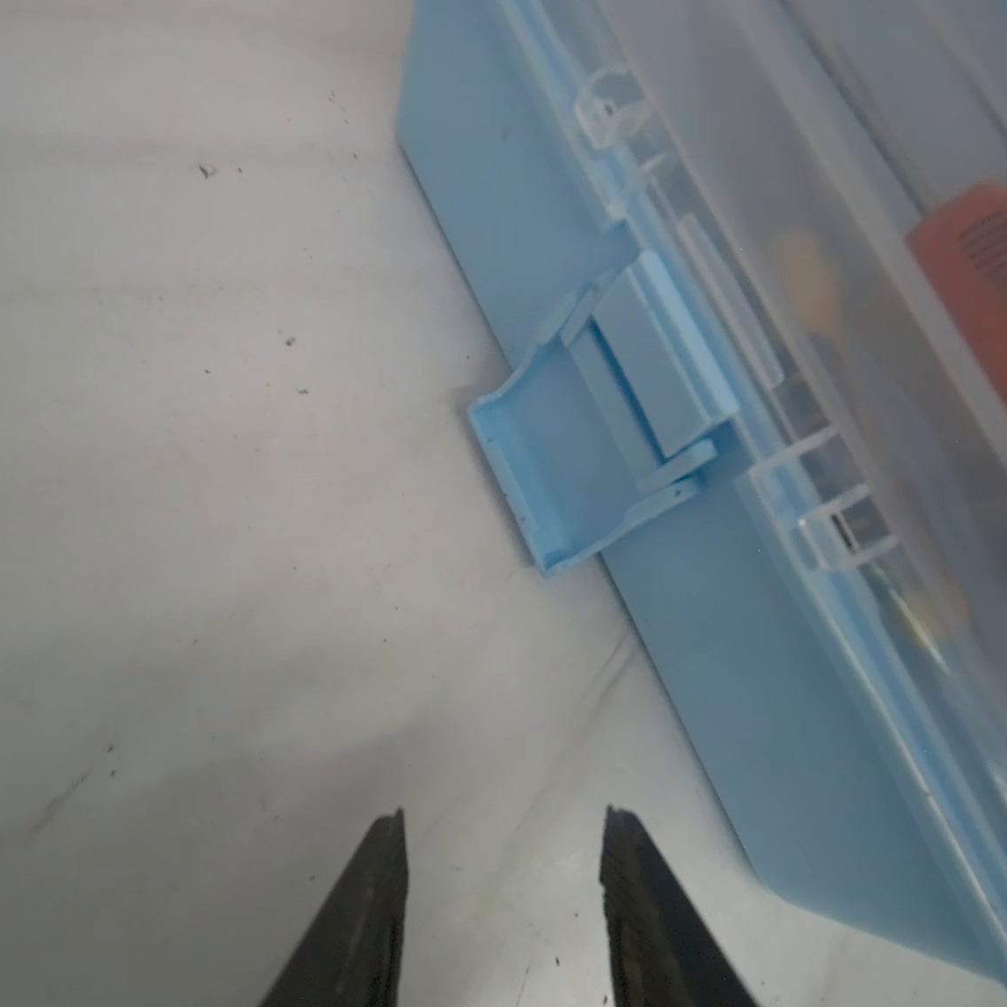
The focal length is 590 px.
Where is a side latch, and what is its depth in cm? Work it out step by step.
Location: (601, 415)
Endpoints: (546, 322), (659, 513)
Size in pixels = sqrt((659 - 546)**2 + (513 - 322)**2) = 222 px
True size ~ 4.6 cm
Distance from the camera = focal length * true size / size in pixels = 590 * 4.6 / 222 = 12.2 cm
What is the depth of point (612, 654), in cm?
16.1
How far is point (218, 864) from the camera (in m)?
0.118
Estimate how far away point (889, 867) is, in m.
0.114
